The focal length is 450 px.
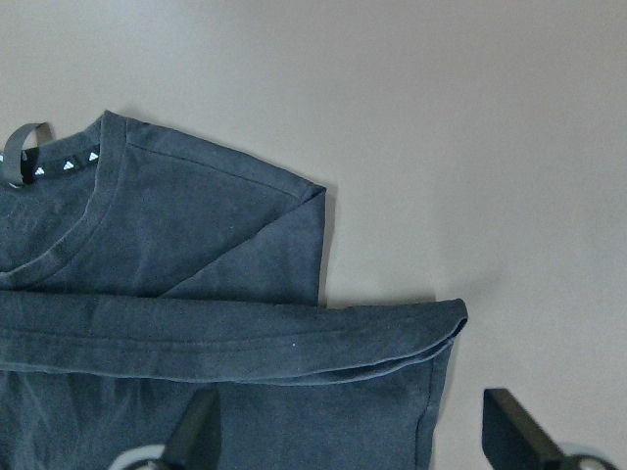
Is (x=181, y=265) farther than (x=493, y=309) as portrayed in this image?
Yes

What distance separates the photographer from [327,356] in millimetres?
256

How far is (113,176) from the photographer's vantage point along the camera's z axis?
0.29 metres

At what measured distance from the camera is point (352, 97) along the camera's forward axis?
0.980 feet

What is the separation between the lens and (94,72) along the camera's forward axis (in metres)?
0.34

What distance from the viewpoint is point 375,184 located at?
0.29 m

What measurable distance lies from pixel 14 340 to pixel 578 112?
39.2 cm

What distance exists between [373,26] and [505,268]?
177mm

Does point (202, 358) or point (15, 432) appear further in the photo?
point (15, 432)

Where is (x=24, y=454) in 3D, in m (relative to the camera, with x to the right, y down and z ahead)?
(-0.193, 0.147, 0.299)

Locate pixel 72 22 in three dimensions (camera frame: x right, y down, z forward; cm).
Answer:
(-18.7, -16.3, 34.8)

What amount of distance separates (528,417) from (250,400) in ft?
0.60

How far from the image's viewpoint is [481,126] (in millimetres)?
279

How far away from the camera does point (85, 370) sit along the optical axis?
0.944ft

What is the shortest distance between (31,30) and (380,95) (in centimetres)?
27.8

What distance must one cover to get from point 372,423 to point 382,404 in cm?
1.2

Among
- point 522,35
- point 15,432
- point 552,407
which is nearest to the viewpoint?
point 552,407

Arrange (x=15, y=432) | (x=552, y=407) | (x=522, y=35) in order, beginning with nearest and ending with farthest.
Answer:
1. (x=552, y=407)
2. (x=522, y=35)
3. (x=15, y=432)

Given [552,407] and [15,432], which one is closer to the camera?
[552,407]

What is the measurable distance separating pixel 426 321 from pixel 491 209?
0.258ft

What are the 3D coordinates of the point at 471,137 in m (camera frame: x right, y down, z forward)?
(0.097, -0.059, 0.280)

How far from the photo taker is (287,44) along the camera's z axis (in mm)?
313

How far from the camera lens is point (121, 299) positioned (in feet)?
0.94
